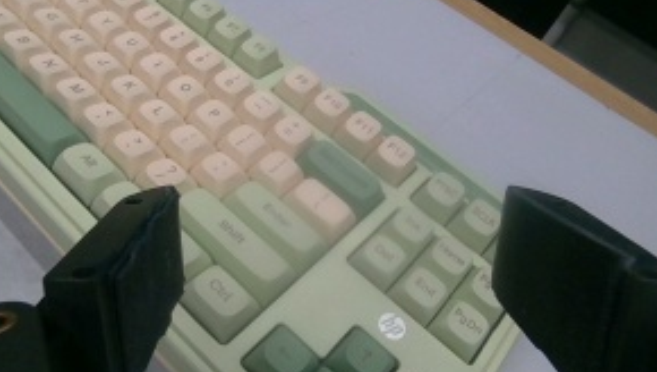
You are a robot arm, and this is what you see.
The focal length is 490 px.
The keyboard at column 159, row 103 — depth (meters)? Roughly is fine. around 0.21 m
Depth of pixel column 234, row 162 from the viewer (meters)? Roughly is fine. around 0.20 m
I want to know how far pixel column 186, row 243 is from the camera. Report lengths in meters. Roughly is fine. around 0.17 m
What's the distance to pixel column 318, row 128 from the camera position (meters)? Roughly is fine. around 0.23 m
